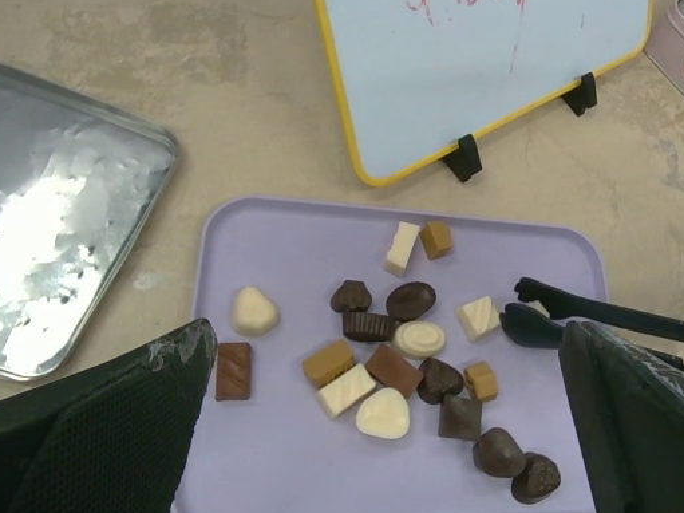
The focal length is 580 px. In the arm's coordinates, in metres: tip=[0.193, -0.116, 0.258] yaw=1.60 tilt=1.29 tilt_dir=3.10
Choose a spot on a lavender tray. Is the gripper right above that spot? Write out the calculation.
Lavender tray: at (289, 481)
Going straight down, the gripper lands at: (314, 440)
Offset right in the image ≈ -0.013 m
Offset up in the image ≈ -0.024 m
Image right, in the arm's axes = (cos(yaw), sin(yaw)) = (cos(1.60), sin(1.60)) = (-0.029, 1.000)
Image up, in the arm's axes = (-sin(yaw), cos(yaw)) = (-1.000, -0.029)
Move = offset right × image right + offset up × image up = -0.013 × (-0.029, 1.000) + (-0.024) × (-1.000, -0.029) = (0.024, -0.012) m
New position = tip + move = (0.193, -0.116) + (0.024, -0.012) = (0.217, -0.128) m
Distance to move = √(0.024² + (-0.012)²) = 0.027 m
Lined up (within 0.02 m)? 0.027 ≥ 0.02, so no
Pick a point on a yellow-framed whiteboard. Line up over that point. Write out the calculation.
Yellow-framed whiteboard: at (482, 3)
Going straight down, the gripper lands at: (314, 440)
Offset right in the image ≈ 0.085 m
Offset up in the image ≈ 0.292 m
Image right, in the arm's axes = (cos(yaw), sin(yaw)) = (cos(1.60), sin(1.60)) = (-0.029, 1.000)
Image up, in the arm's axes = (-sin(yaw), cos(yaw)) = (-1.000, -0.029)
Move = offset right × image right + offset up × image up = 0.085 × (-0.029, 1.000) + 0.292 × (-1.000, -0.029) = (-0.294, 0.077) m
New position = tip + move = (0.193, -0.116) + (-0.294, 0.077) = (-0.101, -0.039) m
Distance to move = √((-0.294)² + 0.077²) = 0.304 m
Lined up already (within 0.02 m)? 0.304 ≥ 0.02, so no
